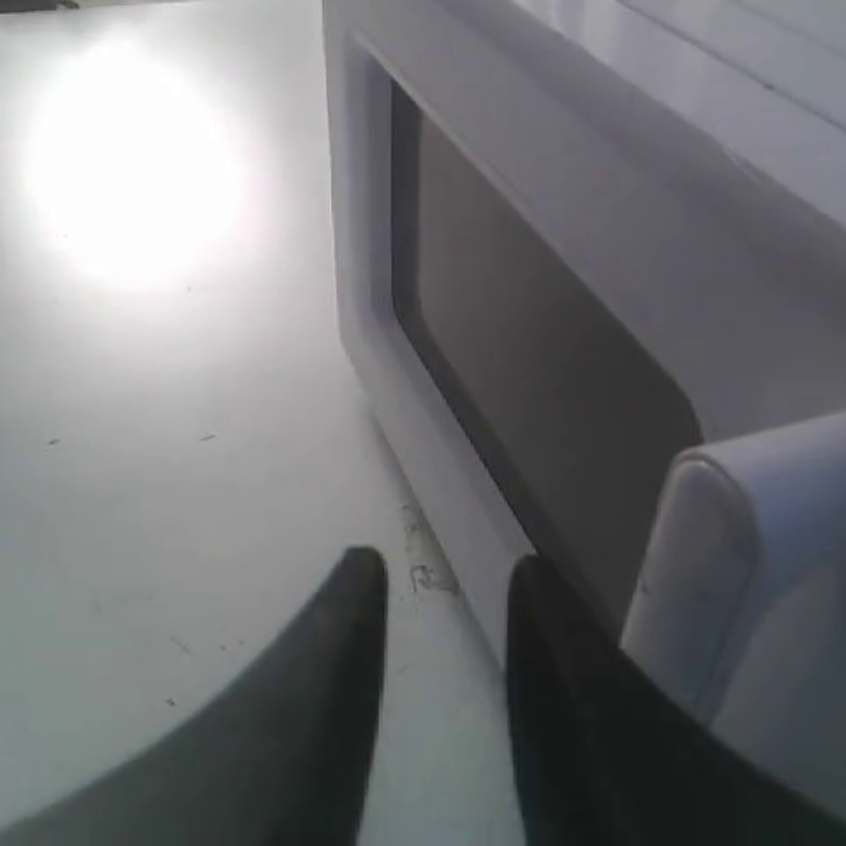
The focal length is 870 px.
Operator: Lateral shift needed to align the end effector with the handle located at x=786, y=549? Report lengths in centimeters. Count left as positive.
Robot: -4.8
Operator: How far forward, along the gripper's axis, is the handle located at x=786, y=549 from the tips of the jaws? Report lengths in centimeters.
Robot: 1.0
